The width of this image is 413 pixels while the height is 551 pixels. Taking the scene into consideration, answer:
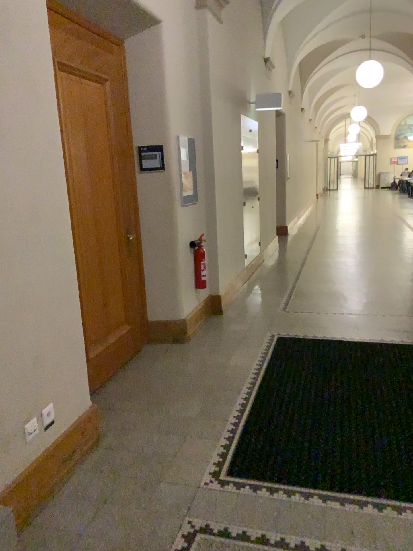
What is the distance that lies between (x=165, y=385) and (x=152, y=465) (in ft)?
3.04

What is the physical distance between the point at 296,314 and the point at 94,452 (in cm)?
273

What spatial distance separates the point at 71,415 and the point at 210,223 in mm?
2763

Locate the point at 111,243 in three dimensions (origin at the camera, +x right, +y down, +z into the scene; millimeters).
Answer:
(-722, -202, 3512)

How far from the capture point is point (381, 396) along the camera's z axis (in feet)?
9.72

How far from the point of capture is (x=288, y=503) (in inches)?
80.7

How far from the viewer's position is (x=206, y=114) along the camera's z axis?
4574mm

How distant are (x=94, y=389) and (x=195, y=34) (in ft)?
11.1

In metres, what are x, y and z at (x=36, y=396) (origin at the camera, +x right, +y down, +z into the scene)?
(-0.79, 0.59, 2.14)

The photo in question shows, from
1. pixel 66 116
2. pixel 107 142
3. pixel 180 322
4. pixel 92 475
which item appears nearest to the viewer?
pixel 92 475

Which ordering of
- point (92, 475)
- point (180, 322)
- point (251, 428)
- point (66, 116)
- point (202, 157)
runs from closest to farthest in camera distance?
1. point (92, 475)
2. point (251, 428)
3. point (66, 116)
4. point (180, 322)
5. point (202, 157)

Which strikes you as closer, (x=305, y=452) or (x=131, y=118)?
(x=305, y=452)

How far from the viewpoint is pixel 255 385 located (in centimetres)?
320

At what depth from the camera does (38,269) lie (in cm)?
213

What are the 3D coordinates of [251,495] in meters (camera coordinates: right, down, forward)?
(0.21, 1.05, 2.11)

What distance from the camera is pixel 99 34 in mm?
3312

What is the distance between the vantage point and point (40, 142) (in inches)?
84.0

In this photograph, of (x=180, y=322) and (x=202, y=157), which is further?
(x=202, y=157)

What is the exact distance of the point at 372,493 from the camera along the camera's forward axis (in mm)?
2104

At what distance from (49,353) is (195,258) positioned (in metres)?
2.52

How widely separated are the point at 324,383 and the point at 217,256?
212 cm

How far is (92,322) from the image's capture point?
322 cm

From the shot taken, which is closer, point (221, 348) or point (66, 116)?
point (66, 116)
